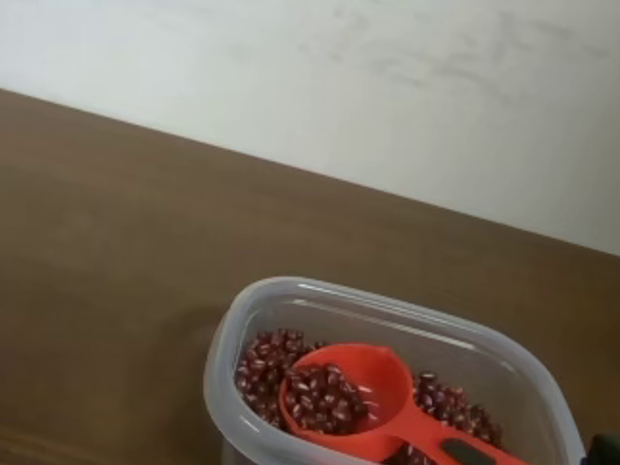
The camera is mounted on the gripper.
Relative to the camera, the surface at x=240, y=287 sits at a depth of 43 centimeters.
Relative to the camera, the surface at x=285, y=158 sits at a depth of 63 centimeters.
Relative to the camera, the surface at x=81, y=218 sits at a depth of 45 centimeters.
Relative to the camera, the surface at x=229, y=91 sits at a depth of 60 centimeters.
